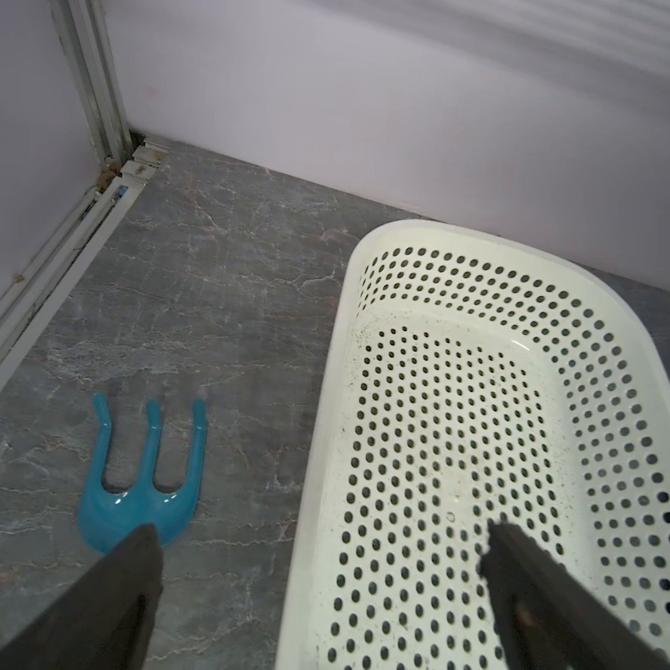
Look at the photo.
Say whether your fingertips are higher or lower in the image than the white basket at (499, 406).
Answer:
The fingertips are lower in the image.
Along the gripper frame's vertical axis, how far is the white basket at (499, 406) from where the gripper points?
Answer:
The gripper should go 11.8cm down.
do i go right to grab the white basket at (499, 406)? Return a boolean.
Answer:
True
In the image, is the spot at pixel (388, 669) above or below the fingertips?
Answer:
The spot at pixel (388, 669) appears below the fingertips in the image.
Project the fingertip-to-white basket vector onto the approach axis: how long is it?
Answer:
I'd say 20.5cm.
